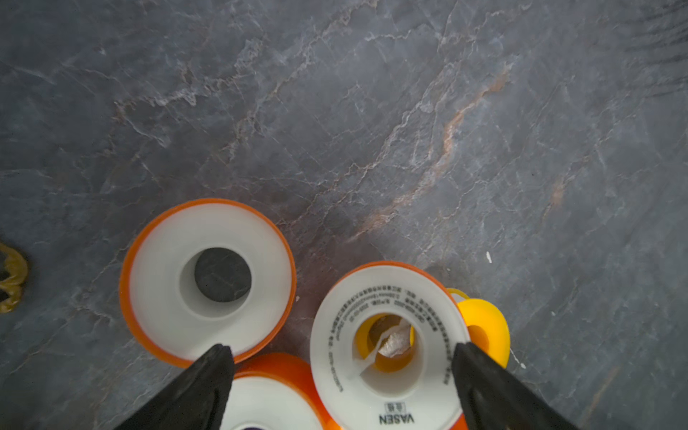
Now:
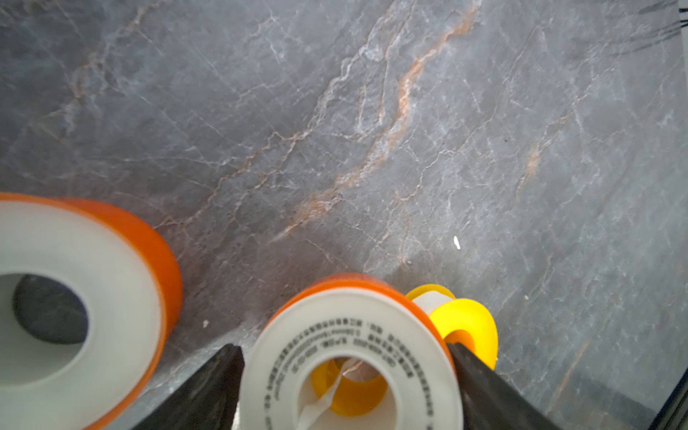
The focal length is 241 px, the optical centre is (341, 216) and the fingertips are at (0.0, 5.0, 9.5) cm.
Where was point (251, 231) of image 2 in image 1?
[332, 233]
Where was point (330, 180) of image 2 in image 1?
[390, 199]
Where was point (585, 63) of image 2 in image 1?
[607, 110]
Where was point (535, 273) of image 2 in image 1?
[561, 292]
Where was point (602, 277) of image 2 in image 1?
[632, 304]
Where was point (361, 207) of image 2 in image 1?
[412, 222]
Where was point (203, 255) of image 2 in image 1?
[300, 247]
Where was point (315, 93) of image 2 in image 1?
[383, 136]
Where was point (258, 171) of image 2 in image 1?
[340, 190]
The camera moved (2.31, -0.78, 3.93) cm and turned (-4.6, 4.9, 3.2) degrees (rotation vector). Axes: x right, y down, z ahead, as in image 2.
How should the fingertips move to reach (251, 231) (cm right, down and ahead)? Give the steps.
Same point in image 1: (332, 233)
Lens distortion: small
With the camera's turn undone = (332, 233) rotated by (4.6, -4.9, -3.2) degrees = (312, 215)
Disparity in x = 312 - 251 = 61 px
Pixels from centre = 312 - 341 = -29 px
Depth = (focal length × move right - pixels from centre × move ahead) / disparity = (241 × 2.31 - (-29) × 3.93) / 61 = (556.71 - (-113.97)) / 61 = 670.68 / 61 = 11.0 cm
Right of the camera = (x - centre x) × depth / focal length = (251 - 341) × 11.0 / 241 = -4.1 cm
Down from the camera = (y - centre y) × depth / focal length = (231 - 216) × 11.0 / 241 = 0.7 cm
Offset = (right, down, depth) - fingertips = (-4.1, 0.7, 11.0) - (0.0, 5.0, 9.5) = (-4.1, -4.3, 1.5) cm
Between the fingers? no
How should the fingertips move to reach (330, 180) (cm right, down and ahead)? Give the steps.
Same point in image 1: (390, 199)
Lens distortion: small
With the camera's turn undone = (390, 199) rotated by (4.6, -4.9, -3.2) degrees = (368, 178)
Disparity in x = 368 - 330 = 38 px
Pixels from centre = 368 - 341 = 27 px
Depth = (focal length × move right - pixels from centre × move ahead) / disparity = (241 × 2.31 - 27 × 3.93) / 38 = (556.71 - 106.11) / 38 = 450.6 / 38 = 11.9 cm
Right of the camera = (x - centre x) × depth / focal length = (330 - 341) × 11.9 / 241 = -0.5 cm
Down from the camera = (y - centre y) × depth / focal length = (180 - 216) × 11.9 / 241 = -1.8 cm
Offset = (right, down, depth) - fingertips = (-0.5, -1.8, 11.9) - (0.0, 5.0, 9.5) = (-0.5, -6.8, 2.4) cm
Between the fingers? no
